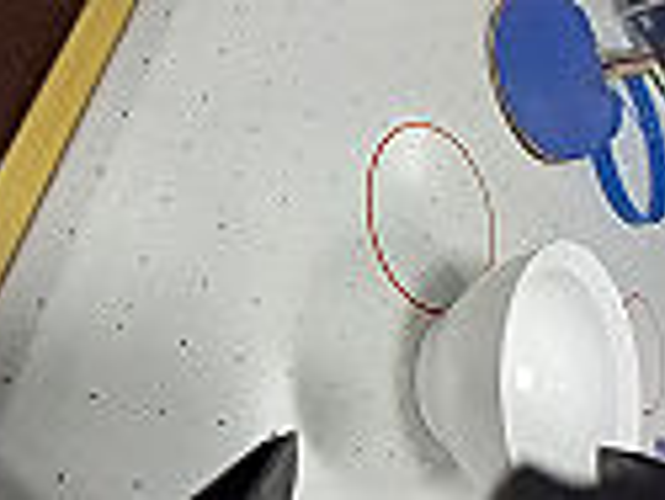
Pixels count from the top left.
### I'm trying to figure out if the white bowl at [539, 375] or the spot at [167, 194] is closer to the camera. Which?
Looking at the white bowl at [539, 375] and the spot at [167, 194], what sits nearer the lens is the spot at [167, 194].

### Which has the larger depth value, the spot at [188, 55] or the spot at [550, 353]?
When the spot at [188, 55] and the spot at [550, 353] are compared by camera distance, the farther is the spot at [550, 353].

### Need depth of the spot at [476, 103] from the camera.
The distance between the lens and the spot at [476, 103] is 36.4 cm.

### Find the depth of the spot at [497, 406].
The spot at [497, 406] lies at roughly 20.2 cm from the camera.

